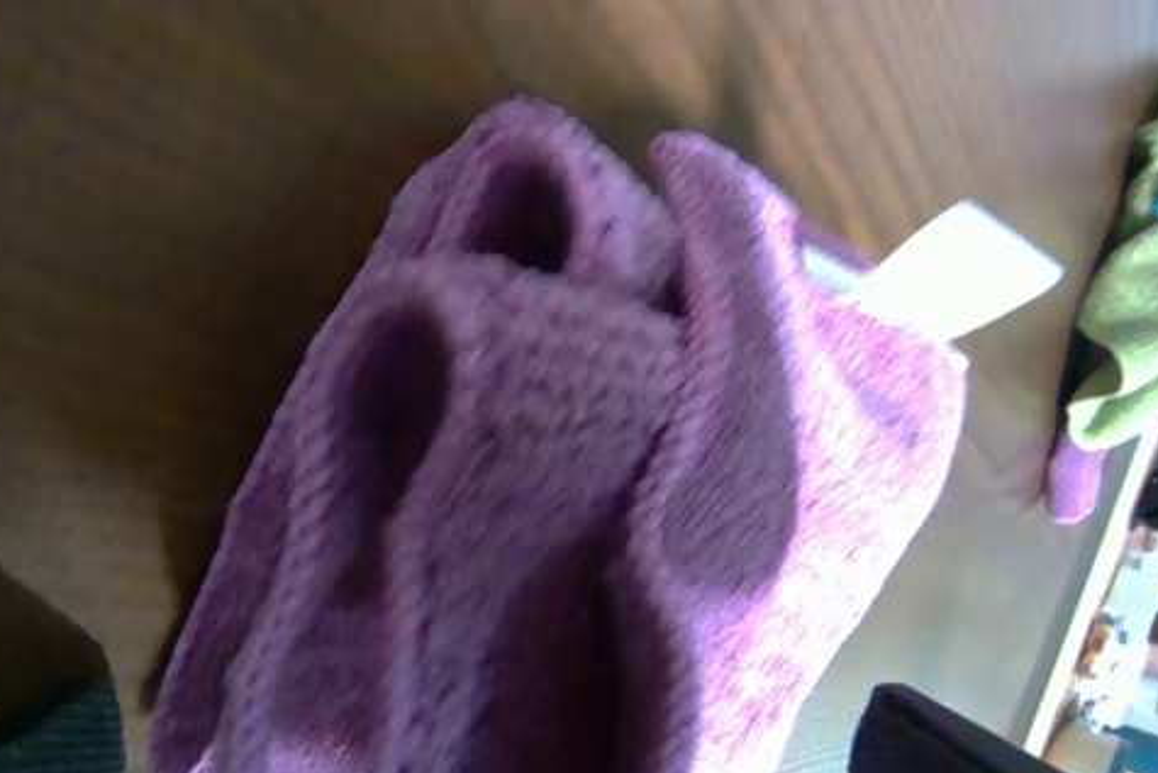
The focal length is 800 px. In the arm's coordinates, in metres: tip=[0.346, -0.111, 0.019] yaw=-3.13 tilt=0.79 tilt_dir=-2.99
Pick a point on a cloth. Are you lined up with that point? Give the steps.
Cloth: pixel (586, 496)
Spot straight below the gripper: (468, 720)
Error right in the picture ≈ 0.004 m
Error up in the picture ≈ 0.032 m
Picture right, in the arm's axes = (cos(yaw), sin(yaw)) = (cos(-3.13), sin(-3.13)) = (-1.000, -0.012)
Picture up, in the arm's axes = (-sin(yaw), cos(yaw)) = (0.012, -1.000)
Move = error right × picture right + error up × picture up = 0.004 × (-1.000, -0.012) + 0.032 × (0.012, -1.000) = (-0.004, -0.032) m
Goal = tip + move = (0.346, -0.111) + (-0.004, -0.032) = (0.342, -0.143) m
Distance to move = √((-0.004)² + (-0.032)²) = 0.032 m
Lined up (within 0.02 m)? 0.032 ≥ 0.02, so no
